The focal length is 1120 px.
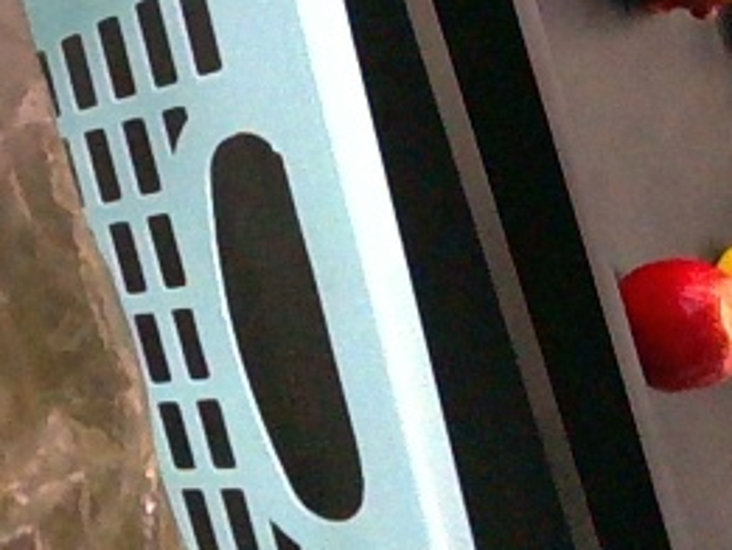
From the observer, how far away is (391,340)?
11.60 inches

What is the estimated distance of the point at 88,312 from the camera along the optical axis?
0.225 ft

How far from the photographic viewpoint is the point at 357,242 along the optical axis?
28.7cm

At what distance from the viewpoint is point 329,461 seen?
0.326m

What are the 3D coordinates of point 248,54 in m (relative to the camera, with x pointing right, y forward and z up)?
(-0.030, 0.284, 0.056)

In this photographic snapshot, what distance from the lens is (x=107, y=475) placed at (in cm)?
6.7

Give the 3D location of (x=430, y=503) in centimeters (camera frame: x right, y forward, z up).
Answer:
(1.6, 30.2, -6.0)

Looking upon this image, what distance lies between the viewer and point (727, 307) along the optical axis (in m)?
0.817

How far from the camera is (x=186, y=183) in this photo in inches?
12.06

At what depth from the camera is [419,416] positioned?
30.0cm

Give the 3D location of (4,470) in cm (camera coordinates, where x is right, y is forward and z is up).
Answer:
(-2.0, 6.0, -1.1)

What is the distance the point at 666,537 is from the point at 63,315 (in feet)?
2.282

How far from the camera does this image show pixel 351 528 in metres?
0.314
